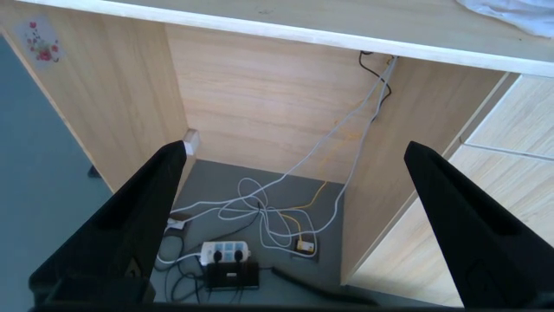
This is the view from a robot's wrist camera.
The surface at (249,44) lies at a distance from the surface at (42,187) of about 1.120 m.
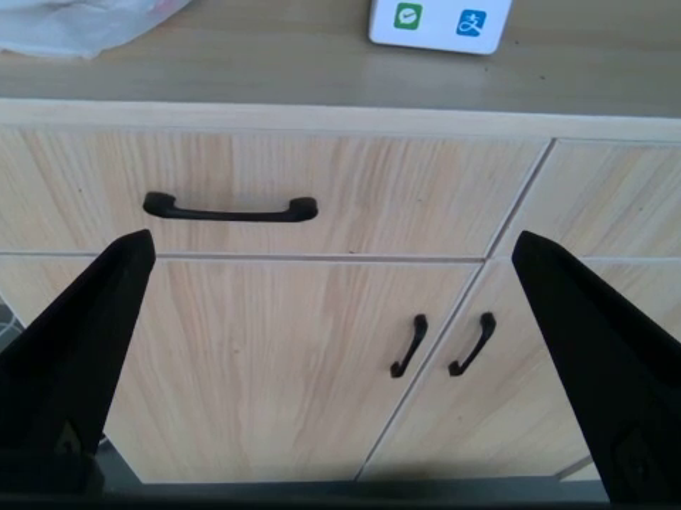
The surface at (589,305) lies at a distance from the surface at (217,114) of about 0.229 m.
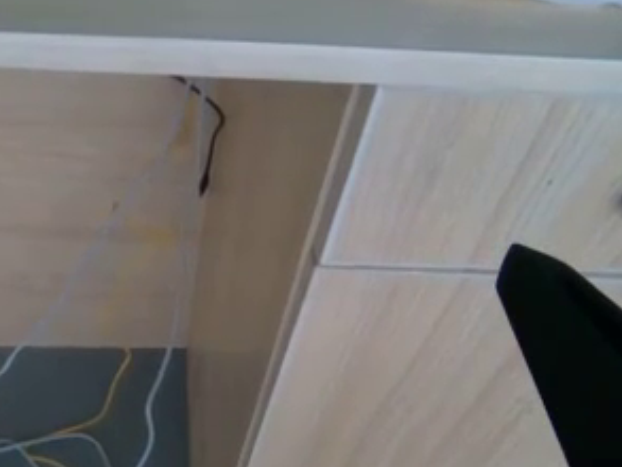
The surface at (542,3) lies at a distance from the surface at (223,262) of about 0.510 m.
